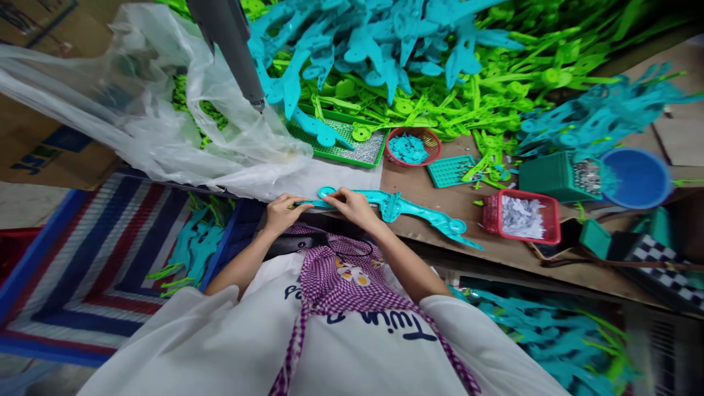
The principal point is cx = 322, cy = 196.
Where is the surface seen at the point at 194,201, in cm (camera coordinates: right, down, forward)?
(-73.6, 3.7, 100.5)

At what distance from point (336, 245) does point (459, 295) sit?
0.598 metres

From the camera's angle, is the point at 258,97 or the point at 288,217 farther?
the point at 288,217

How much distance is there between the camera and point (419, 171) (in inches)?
17.82

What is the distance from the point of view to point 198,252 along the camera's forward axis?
0.905m

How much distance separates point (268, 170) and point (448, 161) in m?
0.453

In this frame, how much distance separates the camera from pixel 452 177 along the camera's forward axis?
44.7 cm

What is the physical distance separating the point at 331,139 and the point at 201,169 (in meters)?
0.272

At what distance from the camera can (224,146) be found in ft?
0.964

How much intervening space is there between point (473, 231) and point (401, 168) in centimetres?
27.0

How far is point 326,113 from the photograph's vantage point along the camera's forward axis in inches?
16.91

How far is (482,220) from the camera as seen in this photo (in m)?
0.443

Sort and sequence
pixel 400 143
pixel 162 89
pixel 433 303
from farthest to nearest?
pixel 400 143, pixel 162 89, pixel 433 303

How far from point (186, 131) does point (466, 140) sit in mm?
665

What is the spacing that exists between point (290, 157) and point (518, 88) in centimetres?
60.0

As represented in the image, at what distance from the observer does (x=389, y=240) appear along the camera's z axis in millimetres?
328

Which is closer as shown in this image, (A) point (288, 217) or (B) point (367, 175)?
(A) point (288, 217)

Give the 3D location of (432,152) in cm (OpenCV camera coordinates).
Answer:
(28.3, -15.1, 45.1)

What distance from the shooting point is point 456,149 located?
1.550 feet

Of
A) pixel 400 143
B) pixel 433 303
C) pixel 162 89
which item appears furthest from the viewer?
pixel 400 143

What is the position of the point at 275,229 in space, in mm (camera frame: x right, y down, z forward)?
(-98, 89, 366)

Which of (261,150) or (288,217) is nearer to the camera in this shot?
(261,150)

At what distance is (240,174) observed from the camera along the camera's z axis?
304 mm
